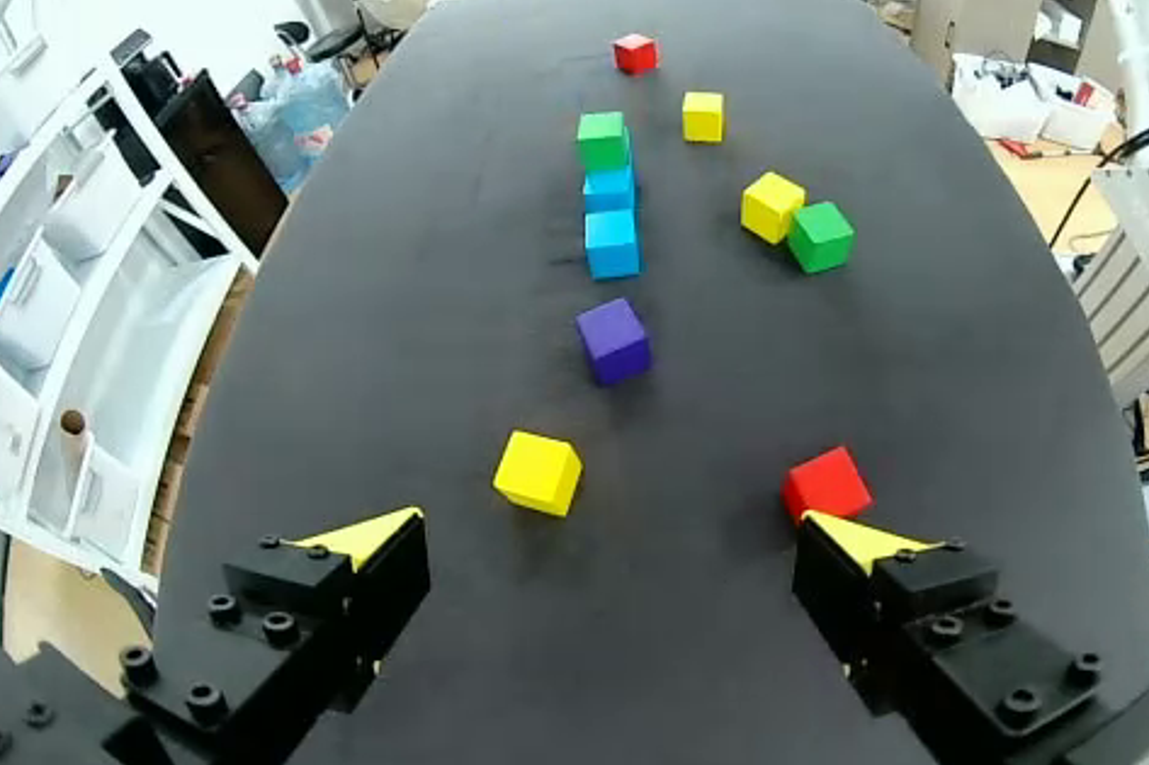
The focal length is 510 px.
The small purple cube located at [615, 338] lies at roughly 0.265 meters from the camera.
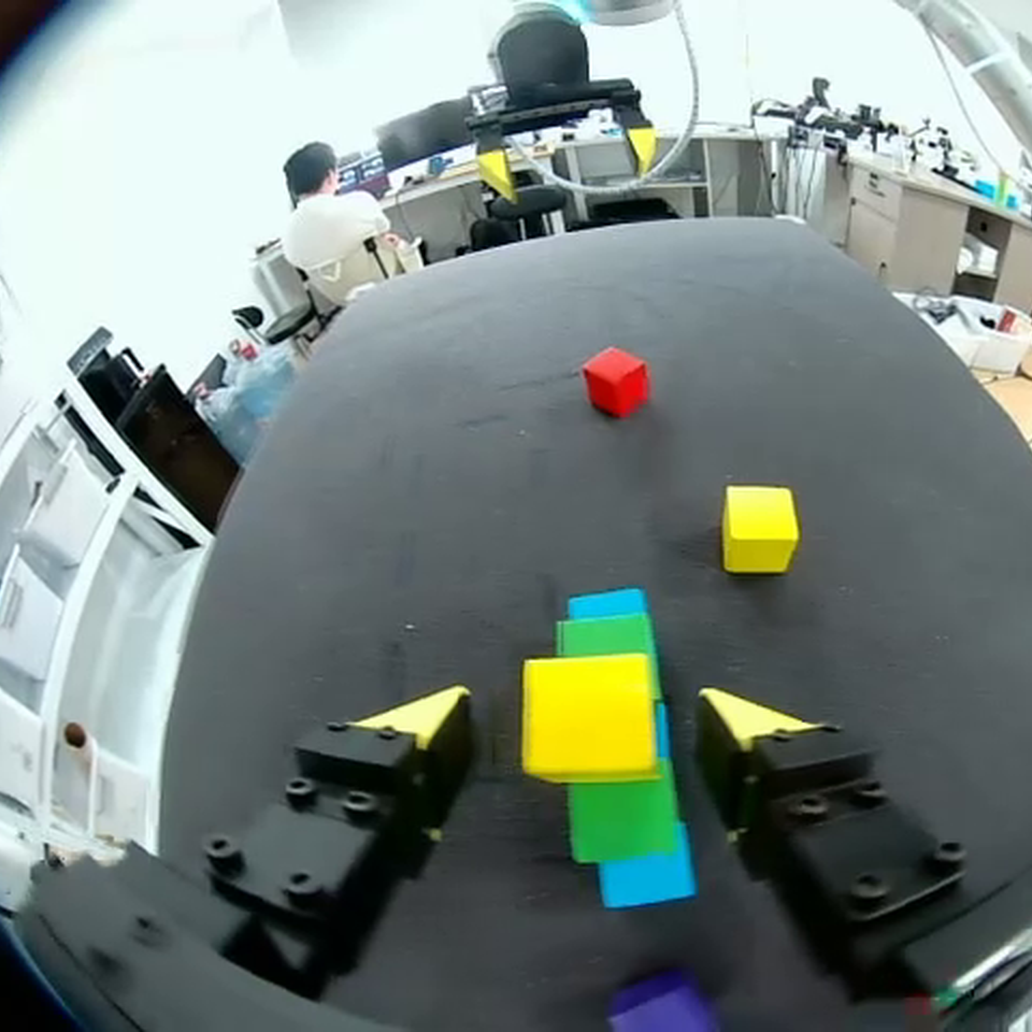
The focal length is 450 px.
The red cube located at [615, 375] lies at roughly 0.272 meters from the camera.
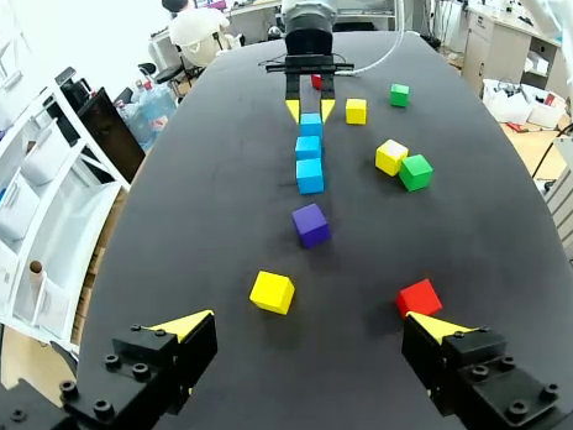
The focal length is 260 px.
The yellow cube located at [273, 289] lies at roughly 0.231 meters from the camera.
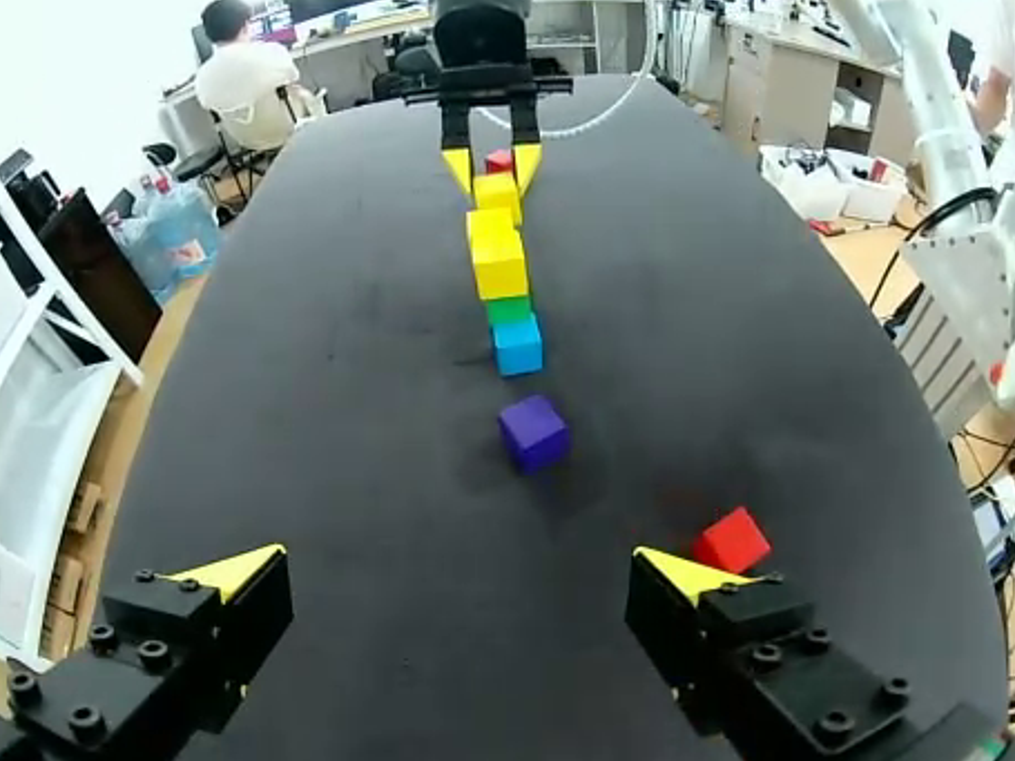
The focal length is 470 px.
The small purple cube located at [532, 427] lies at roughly 0.268 meters from the camera.
